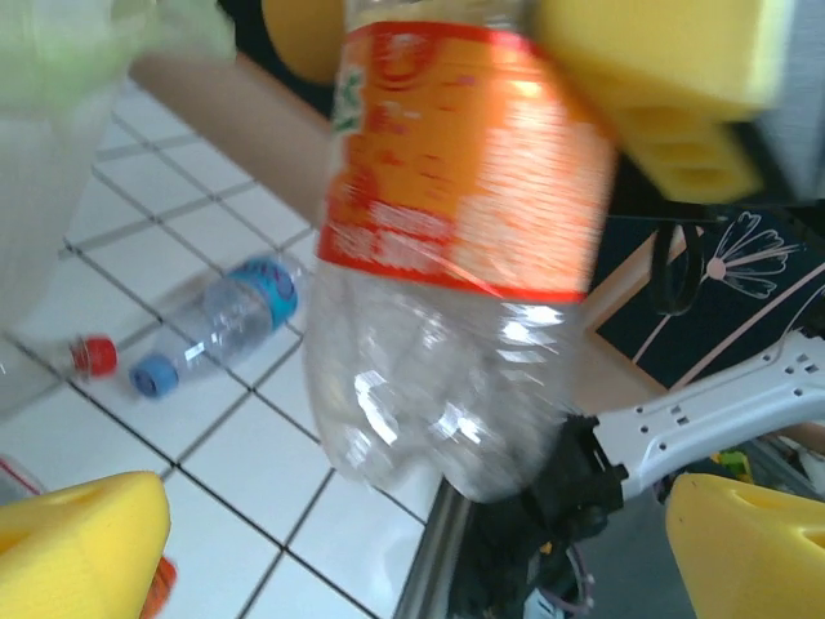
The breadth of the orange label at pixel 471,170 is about 5.2 cm.
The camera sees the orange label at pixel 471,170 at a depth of 8.2 cm.
